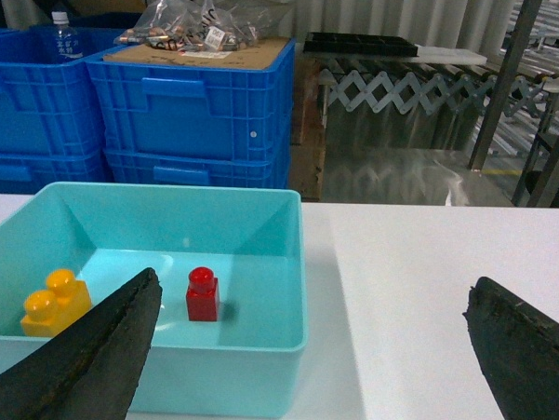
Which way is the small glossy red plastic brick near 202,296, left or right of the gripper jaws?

left

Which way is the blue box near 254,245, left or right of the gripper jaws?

left

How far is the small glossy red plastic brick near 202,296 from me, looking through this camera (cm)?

roughly 38.5 cm

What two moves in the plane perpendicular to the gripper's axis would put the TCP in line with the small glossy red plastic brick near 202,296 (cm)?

left by 8.8 cm / down by 20.4 cm

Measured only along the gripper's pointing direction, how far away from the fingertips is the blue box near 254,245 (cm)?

roughly 32.5 cm

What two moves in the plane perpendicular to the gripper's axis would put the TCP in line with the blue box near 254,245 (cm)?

left by 4.2 cm / down by 22.4 cm

